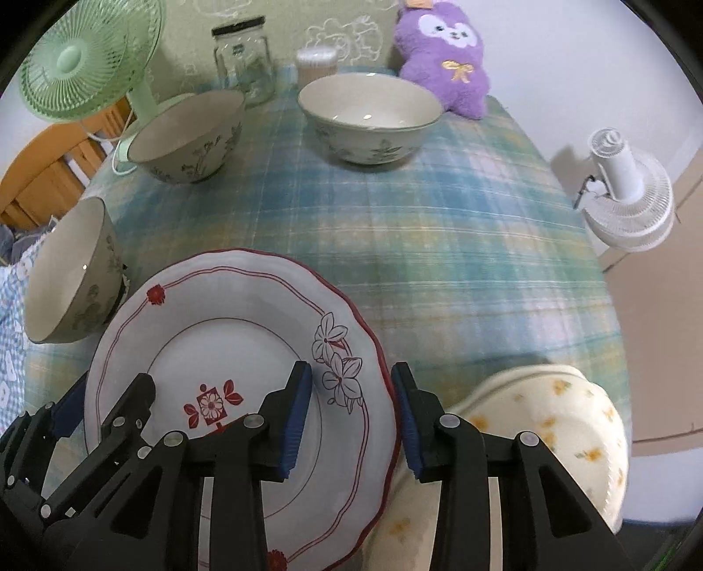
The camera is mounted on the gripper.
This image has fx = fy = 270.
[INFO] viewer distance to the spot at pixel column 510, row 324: 179 mm
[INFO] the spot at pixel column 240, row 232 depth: 203 mm
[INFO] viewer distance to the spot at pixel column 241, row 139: 258 mm
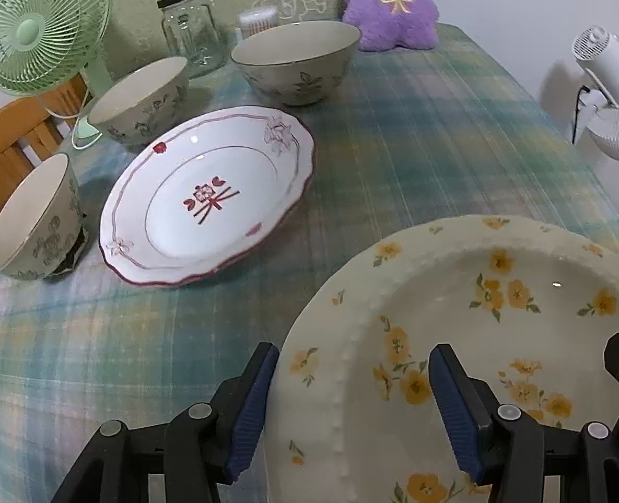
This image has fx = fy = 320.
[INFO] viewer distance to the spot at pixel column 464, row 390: 77 mm
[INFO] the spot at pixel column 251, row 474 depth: 137 mm
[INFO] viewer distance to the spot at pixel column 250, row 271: 204 mm
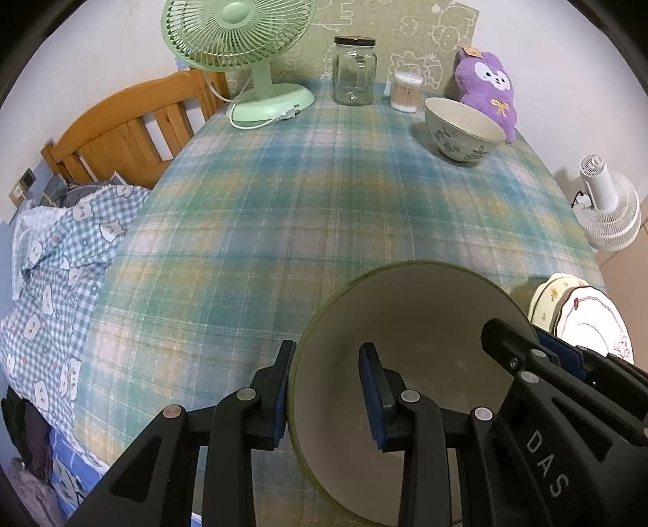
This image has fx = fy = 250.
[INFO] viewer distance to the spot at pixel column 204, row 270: 212 mm
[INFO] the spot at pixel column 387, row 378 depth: 84 mm
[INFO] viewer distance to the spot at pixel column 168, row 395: 160 mm
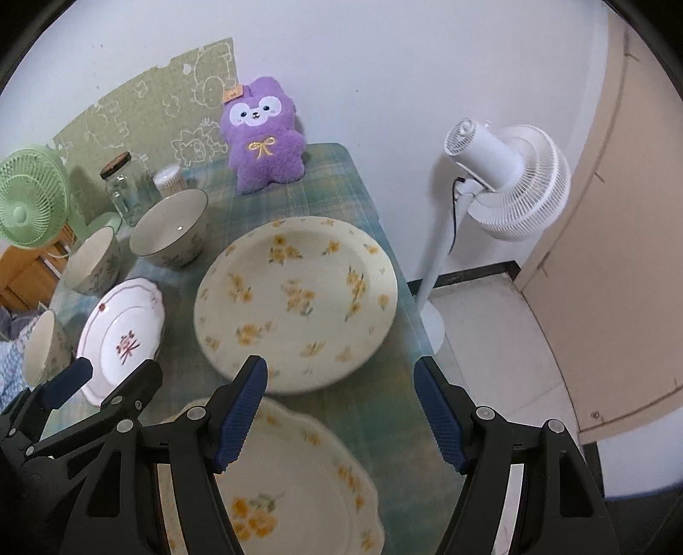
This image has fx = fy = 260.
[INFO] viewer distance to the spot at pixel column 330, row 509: 160 mm
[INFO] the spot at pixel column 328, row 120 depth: 464 mm
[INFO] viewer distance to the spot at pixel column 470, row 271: 1079 mm
